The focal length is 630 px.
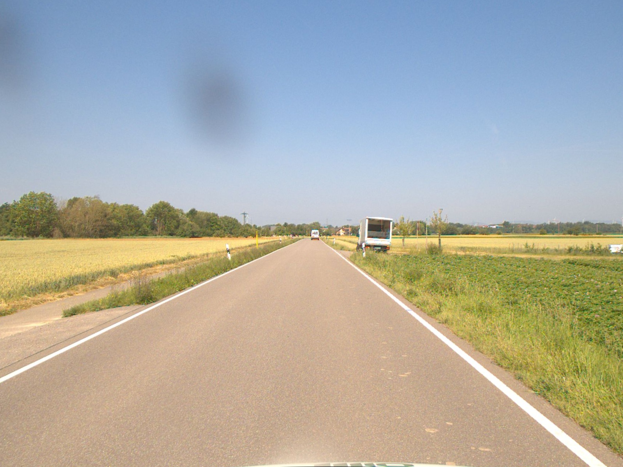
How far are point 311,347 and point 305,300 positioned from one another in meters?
5.57

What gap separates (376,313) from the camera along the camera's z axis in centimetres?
1171

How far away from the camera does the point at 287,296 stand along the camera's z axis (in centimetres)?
1479

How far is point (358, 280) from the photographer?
20.2 metres

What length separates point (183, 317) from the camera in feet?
38.5

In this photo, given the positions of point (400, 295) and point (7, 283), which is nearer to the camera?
point (400, 295)

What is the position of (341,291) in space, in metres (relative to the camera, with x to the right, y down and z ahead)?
(0.77, 1.42, 16.12)

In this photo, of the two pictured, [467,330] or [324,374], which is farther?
[467,330]

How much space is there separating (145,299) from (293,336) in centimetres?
654

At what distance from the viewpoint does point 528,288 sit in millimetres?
17308

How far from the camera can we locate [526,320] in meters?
9.26

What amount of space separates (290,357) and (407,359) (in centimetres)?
142

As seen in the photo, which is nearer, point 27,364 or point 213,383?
point 213,383

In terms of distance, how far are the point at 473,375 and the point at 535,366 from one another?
0.71m

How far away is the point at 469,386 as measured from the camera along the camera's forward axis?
20.5 feet

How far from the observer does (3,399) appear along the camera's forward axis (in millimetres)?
6240

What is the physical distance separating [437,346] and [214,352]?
118 inches

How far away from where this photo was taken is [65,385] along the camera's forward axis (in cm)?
673

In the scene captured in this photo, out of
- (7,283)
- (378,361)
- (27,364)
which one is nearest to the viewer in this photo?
(378,361)

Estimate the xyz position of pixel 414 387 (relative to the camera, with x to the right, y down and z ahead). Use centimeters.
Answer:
(101, 145, 619)

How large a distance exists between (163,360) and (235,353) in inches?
34.5

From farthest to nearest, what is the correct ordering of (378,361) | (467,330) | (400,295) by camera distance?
(400,295), (467,330), (378,361)

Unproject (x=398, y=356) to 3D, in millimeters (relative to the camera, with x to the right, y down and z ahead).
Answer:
(1078, 1454, 7759)
